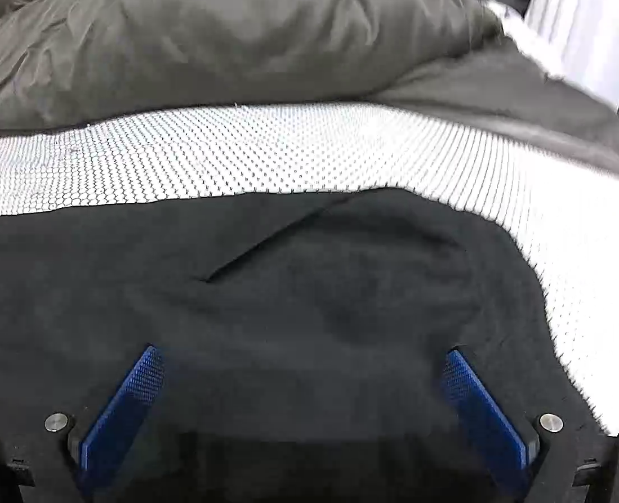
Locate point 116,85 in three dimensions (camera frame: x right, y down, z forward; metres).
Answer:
(-0.247, -0.213, 0.358)

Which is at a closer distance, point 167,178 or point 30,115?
point 167,178

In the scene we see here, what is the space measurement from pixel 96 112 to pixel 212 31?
0.639 feet

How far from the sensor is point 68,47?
326 millimetres

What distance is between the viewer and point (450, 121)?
0.421 m

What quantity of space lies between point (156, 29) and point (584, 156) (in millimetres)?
619

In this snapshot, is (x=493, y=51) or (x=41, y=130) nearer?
(x=41, y=130)

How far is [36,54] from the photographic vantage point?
33.7 cm

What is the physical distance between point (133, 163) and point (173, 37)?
16.7 centimetres

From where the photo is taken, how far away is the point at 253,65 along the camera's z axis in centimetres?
36.8

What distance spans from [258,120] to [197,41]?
125mm

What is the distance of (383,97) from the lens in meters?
0.440

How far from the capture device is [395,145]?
35.2 cm

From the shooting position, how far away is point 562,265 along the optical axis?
0.238 metres

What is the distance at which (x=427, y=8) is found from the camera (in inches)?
15.00

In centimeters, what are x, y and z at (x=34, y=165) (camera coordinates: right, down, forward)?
(-32.0, -9.9, 30.0)

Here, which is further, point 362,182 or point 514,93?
point 514,93

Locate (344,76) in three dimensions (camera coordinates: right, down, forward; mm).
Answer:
(46, -222, 401)

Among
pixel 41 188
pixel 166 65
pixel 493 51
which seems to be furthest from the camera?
pixel 493 51

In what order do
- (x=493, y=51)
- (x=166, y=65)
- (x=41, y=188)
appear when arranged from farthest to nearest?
1. (x=493, y=51)
2. (x=166, y=65)
3. (x=41, y=188)

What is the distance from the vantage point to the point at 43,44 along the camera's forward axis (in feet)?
1.105

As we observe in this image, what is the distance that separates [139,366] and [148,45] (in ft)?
1.301

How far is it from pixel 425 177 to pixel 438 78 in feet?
0.709
